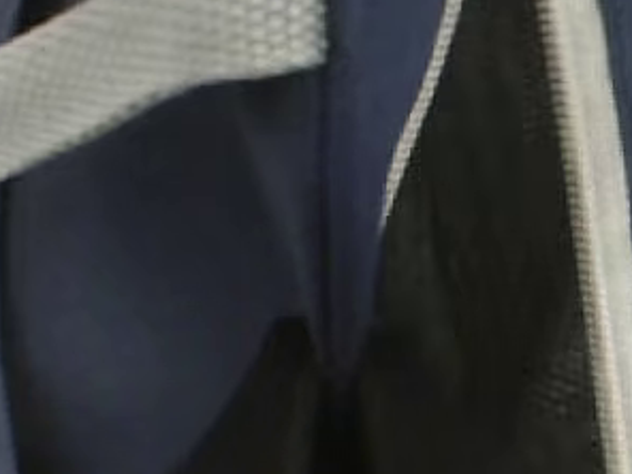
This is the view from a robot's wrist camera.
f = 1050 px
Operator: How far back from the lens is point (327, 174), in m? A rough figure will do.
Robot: 0.10
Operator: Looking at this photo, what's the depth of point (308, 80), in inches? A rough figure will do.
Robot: 4
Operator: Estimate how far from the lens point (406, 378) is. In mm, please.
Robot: 103
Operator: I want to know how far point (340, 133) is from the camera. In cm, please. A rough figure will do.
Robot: 10
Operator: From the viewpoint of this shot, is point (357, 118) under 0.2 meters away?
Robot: yes
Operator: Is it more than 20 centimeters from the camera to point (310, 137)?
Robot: no
